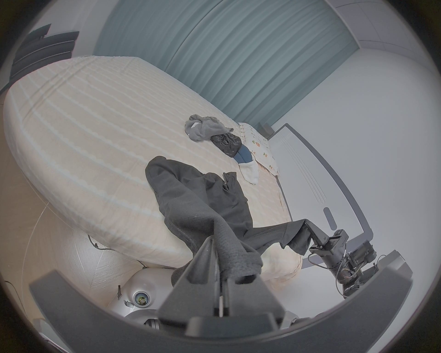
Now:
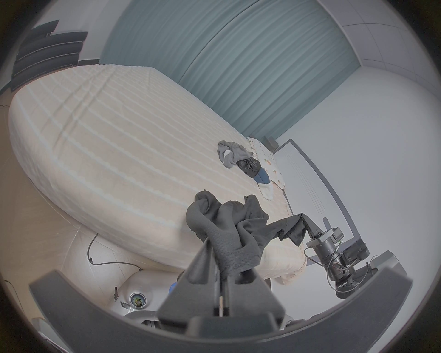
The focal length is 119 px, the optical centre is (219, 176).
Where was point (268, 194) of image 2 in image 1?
[251, 176]
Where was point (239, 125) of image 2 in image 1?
[231, 111]
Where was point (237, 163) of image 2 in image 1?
[211, 138]
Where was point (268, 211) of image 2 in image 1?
[249, 195]
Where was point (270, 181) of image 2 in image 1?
[254, 161]
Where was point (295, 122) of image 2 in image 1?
[291, 106]
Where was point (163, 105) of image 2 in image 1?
[131, 83]
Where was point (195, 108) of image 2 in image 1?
[173, 89]
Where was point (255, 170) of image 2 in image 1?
[234, 147]
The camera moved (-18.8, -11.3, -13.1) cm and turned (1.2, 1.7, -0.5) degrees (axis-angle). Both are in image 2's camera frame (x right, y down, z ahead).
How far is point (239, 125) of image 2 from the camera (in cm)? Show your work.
Same point in image 1: (231, 111)
Lens distortion: too large to triangulate
Depth ≈ 175.8 cm
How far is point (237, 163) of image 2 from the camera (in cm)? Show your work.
Same point in image 1: (211, 138)
Lens distortion: small
With the camera's turn undone = (211, 138) rotated by (-1.2, -1.7, 0.5) degrees = (208, 141)
Disparity in x = 208 - 237 = -29 px
Pixels from centre = 208 - 219 = -11 px
Depth = (focal length · move right - pixels from centre · move ahead) / disparity = (119 · (-18.8) - (-11) · (-13.1)) / (-29) = (-2237.2 - 144.1) / (-29) = -2381.3 / (-29) = 82.1 cm
